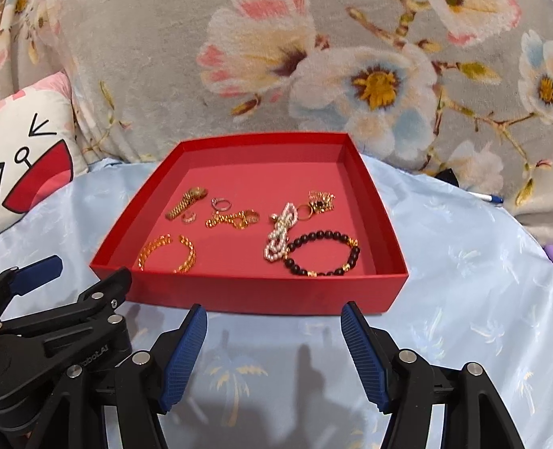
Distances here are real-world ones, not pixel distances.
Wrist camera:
> Please determine how far apart the spot at (228, 377) and the spot at (336, 83) are. A rough figure will do. Spell it out.
thirty-six centimetres
> Please determine how far apart the spot at (212, 261) and the spot at (480, 295) are. A rough figure will do. Spell it out.
twenty-eight centimetres
> Please determine how far apart the spot at (265, 344) and the spot at (410, 56) are. A rough figure will do. Spell it out.
thirty-seven centimetres
> What's the distance to the spot at (480, 295) from the camera position? A rough figure will do. Spell it out.
eighteen centimetres
> What distance separates the spot at (336, 83) from the camera? A rough figure will do. Spell it out.
thirty centimetres
> how far past the spot at (207, 305) is the spot at (410, 56), depth-wise
A rough figure will do. Spell it out.
six centimetres
